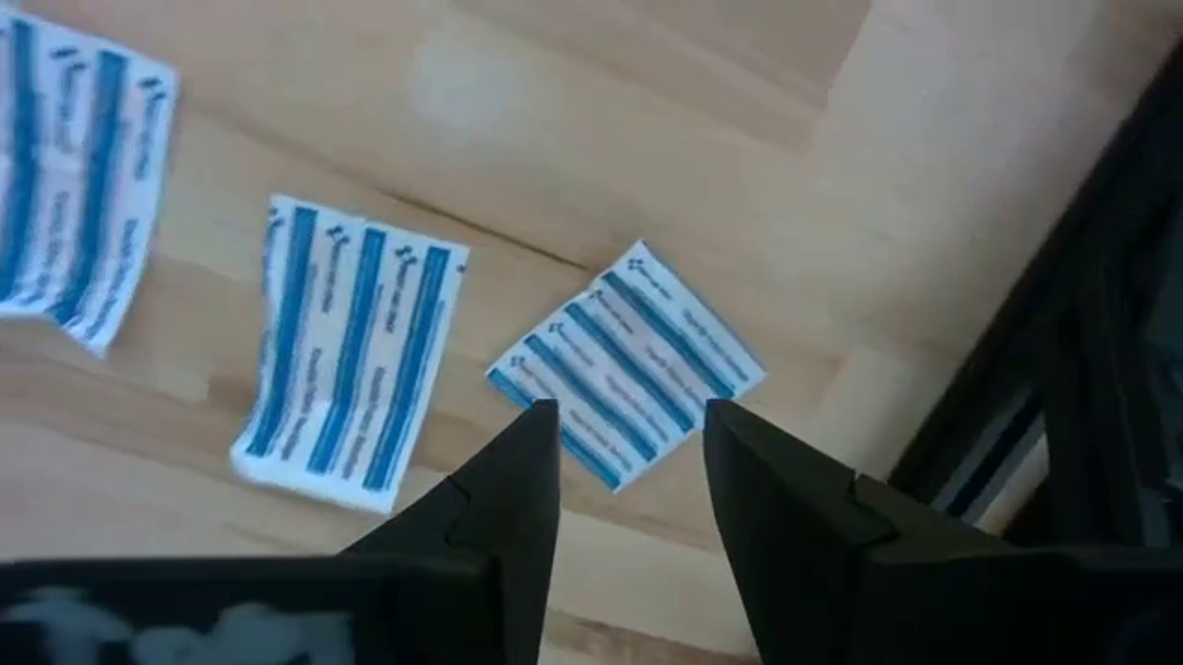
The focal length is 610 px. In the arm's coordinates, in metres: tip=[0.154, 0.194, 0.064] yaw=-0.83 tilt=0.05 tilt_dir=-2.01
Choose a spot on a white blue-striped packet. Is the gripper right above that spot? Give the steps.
White blue-striped packet: at (87, 95)
Where the gripper would land: (620, 292)
Gap right in the picture ≈ -0.136 m
Gap up in the picture ≈ 0.055 m
Picture right, in the arm's axes = (cos(yaw), sin(yaw)) = (cos(-0.83), sin(-0.83)) = (0.675, -0.738)
Picture up, in the arm's axes = (-sin(yaw), cos(yaw)) = (0.738, 0.675)
Move = gap right × picture right + gap up × picture up = -0.136 × (0.675, -0.738) + 0.055 × (0.738, 0.675) = (-0.051, 0.137) m
Target = tip + move = (0.154, 0.194) + (-0.051, 0.137) = (0.103, 0.331) m
Length of the move = √((-0.051)² + 0.137²) = 0.146 m
Lined up (within 0.02 m)? 0.146 ≥ 0.02, so no
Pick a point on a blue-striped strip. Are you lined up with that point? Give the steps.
Blue-striped strip: at (359, 326)
Where the gripper would land: (620, 292)
Gap right in the picture ≈ -0.077 m
Gap up in the picture ≈ -0.009 m
Picture right, in the arm's axes = (cos(yaw), sin(yaw)) = (cos(-0.83), sin(-0.83)) = (0.675, -0.738)
Picture up, in the arm's axes = (-sin(yaw), cos(yaw)) = (0.738, 0.675)
Move = gap right × picture right + gap up × picture up = -0.077 × (0.675, -0.738) + (-0.009) × (0.738, 0.675) = (-0.059, 0.051) m
Target = tip + move = (0.154, 0.194) + (-0.059, 0.051) = (0.095, 0.245) m
Length of the move = √((-0.059)² + 0.051²) = 0.078 m
Lined up (within 0.02 m)? 0.078 ≥ 0.02, so no
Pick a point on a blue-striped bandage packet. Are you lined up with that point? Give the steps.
Blue-striped bandage packet: at (363, 278)
Where the gripper would land: (620, 292)
Gap right in the picture ≈ -0.075 m
Gap up in the picture ≈ 0.006 m
Picture right, in the arm's axes = (cos(yaw), sin(yaw)) = (cos(-0.83), sin(-0.83)) = (0.675, -0.738)
Picture up, in the arm's axes = (-sin(yaw), cos(yaw)) = (0.738, 0.675)
Move = gap right × picture right + gap up × picture up = -0.075 × (0.675, -0.738) + 0.006 × (0.738, 0.675) = (-0.046, 0.059) m
Target = tip + move = (0.154, 0.194) + (-0.046, 0.059) = (0.108, 0.253) m
Length of the move = √((-0.046)² + 0.059²) = 0.075 m
Lined up (within 0.02 m)? 0.075 ≥ 0.02, so no
